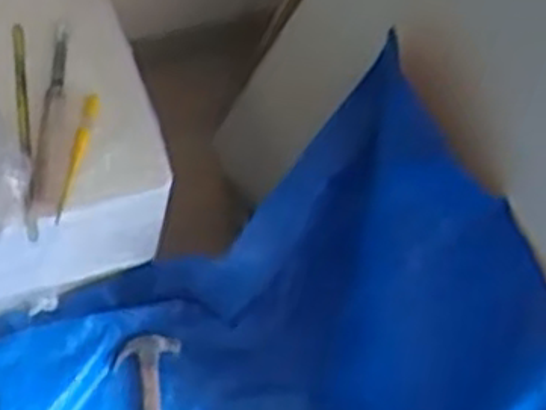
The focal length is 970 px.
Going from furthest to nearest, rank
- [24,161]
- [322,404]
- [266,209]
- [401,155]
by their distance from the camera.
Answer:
[322,404] > [266,209] > [401,155] > [24,161]

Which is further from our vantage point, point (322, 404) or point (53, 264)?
point (322, 404)

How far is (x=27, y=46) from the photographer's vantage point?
1246mm

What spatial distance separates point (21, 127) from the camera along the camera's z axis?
3.938 feet

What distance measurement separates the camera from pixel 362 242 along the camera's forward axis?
138.6 cm

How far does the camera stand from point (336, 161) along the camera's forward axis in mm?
1346

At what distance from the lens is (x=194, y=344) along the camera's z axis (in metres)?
1.59

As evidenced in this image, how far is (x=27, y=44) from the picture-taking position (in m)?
1.25

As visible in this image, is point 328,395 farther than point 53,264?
Yes

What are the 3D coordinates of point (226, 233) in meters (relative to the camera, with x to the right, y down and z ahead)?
(-0.084, 0.051, 1.743)

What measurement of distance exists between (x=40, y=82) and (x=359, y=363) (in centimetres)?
63.3

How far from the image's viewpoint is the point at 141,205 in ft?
4.05

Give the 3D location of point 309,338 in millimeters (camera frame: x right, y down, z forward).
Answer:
(51, 203, 1539)

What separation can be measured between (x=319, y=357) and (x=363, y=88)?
0.46 meters

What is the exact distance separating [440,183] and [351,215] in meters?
0.16

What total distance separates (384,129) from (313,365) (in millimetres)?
449

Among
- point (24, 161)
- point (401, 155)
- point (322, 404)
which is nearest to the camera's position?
point (24, 161)

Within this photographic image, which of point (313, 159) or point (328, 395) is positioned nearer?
point (313, 159)

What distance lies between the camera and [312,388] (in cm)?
155.6

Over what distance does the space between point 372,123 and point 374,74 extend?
0.07 m

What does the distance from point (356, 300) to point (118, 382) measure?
37.8cm

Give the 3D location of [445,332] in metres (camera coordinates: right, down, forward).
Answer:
(0.220, 0.167, 1.360)

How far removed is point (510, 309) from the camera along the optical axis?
1.25 m
